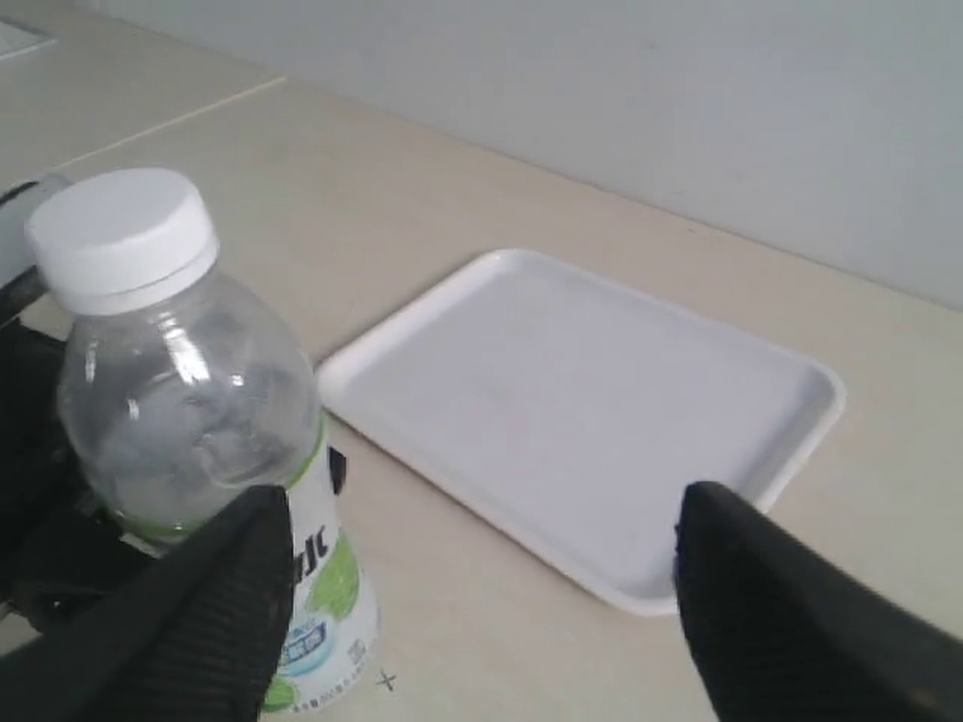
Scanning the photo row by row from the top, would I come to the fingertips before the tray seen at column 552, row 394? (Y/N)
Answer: N
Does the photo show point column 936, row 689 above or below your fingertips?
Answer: below
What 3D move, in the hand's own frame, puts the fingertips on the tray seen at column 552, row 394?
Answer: 4.5 centimeters to the right, 11.5 centimeters down and 29.6 centimeters forward
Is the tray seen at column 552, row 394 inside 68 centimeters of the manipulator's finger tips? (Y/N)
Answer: Y
